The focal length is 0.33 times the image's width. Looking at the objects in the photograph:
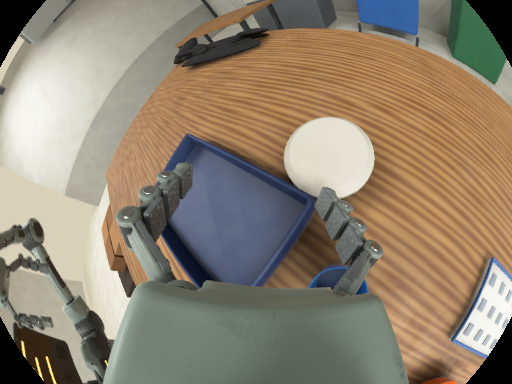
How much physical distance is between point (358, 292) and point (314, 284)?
0.195 ft

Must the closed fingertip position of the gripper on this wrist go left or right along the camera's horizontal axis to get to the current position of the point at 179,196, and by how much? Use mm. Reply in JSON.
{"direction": "left", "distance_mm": 58}

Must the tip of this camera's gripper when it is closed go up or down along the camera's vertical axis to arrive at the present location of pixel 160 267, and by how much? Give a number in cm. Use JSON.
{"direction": "down", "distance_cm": 3.5}

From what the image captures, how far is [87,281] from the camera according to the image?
115.30 inches

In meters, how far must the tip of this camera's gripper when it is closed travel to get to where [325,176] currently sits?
0.10

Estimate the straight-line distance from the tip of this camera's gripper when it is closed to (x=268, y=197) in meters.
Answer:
0.14

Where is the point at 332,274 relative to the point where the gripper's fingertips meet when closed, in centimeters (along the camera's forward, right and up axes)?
(5.1, 10.3, -11.8)

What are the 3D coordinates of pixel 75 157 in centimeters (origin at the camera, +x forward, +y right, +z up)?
(235.4, -424.5, 81.1)

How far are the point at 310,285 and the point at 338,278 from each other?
0.07 metres

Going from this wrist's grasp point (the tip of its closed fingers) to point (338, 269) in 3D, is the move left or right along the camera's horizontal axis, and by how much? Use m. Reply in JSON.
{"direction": "right", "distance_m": 0.111}

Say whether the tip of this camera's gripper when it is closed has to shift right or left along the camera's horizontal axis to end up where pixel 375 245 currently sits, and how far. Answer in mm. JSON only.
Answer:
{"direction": "right", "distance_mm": 74}

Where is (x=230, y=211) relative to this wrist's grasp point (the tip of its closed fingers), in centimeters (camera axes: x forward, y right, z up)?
(15.7, -4.8, -4.1)

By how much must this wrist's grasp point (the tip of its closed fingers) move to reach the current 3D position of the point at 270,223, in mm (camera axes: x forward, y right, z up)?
(117, 21, -55)

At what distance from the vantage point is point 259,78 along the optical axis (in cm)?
40.7

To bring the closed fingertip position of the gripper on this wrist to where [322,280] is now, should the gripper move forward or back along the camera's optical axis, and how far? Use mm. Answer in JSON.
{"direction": "forward", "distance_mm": 54}

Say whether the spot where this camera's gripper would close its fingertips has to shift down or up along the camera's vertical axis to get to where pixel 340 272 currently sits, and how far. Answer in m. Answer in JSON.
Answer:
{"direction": "down", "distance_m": 0.115}

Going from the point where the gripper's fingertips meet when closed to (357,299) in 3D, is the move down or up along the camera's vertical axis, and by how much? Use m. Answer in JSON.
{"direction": "down", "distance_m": 0.040}

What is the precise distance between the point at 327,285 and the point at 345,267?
0.244 feet

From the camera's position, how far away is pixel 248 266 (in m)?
0.26

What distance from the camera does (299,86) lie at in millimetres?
336
